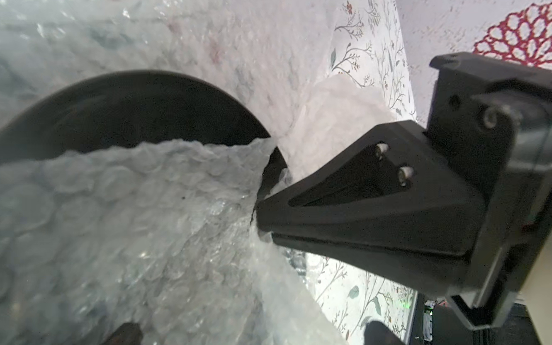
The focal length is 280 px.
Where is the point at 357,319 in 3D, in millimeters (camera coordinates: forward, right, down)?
(252, 73, 125)

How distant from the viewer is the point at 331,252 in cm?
11.6

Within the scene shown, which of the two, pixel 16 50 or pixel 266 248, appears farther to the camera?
pixel 266 248

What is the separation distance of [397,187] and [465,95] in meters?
0.041

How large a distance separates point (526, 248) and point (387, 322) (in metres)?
0.243

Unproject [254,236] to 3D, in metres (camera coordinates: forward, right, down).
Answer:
(0.143, -0.012, 0.031)

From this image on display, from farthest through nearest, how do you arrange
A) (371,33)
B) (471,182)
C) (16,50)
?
(371,33) → (471,182) → (16,50)

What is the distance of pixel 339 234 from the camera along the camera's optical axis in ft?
0.361

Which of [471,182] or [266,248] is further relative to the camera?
[266,248]

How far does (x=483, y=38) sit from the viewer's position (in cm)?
50.6

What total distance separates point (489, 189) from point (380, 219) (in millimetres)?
35

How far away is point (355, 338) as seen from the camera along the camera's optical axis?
0.246 m

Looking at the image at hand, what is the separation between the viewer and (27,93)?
82mm

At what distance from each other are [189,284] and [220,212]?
3.2 centimetres

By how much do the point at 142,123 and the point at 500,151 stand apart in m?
0.124

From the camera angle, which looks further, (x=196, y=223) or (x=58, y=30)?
(x=196, y=223)

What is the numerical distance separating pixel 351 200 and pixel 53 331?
12.5cm

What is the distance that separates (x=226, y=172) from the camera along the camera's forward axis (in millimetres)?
131

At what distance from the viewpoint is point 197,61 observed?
0.134 m

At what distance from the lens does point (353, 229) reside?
108 mm

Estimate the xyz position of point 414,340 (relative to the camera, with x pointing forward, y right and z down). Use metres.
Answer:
(0.373, 0.183, 0.209)

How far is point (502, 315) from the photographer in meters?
0.112

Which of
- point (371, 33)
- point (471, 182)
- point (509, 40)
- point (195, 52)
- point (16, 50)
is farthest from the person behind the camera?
point (509, 40)
